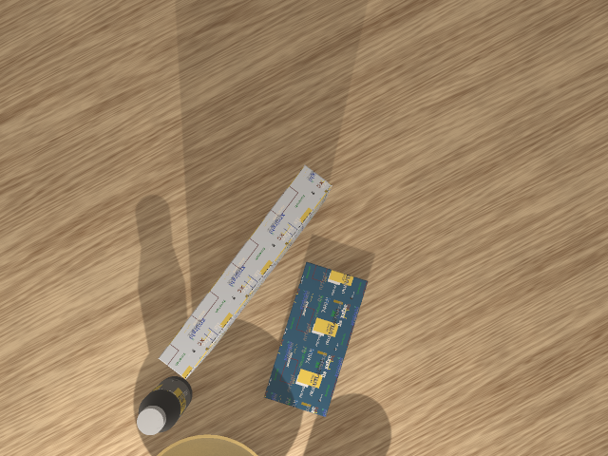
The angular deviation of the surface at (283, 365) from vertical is 90°.
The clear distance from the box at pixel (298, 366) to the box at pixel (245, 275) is 0.029 m.
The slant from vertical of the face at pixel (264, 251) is 90°.
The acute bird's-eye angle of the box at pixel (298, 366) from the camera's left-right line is 72°.
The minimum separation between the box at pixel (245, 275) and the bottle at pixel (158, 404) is 0.057 m.
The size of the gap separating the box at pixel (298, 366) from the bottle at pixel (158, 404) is 0.097 m.
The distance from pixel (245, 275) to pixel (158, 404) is 0.207 m.
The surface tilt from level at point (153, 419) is 0°.
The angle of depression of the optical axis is 88°.
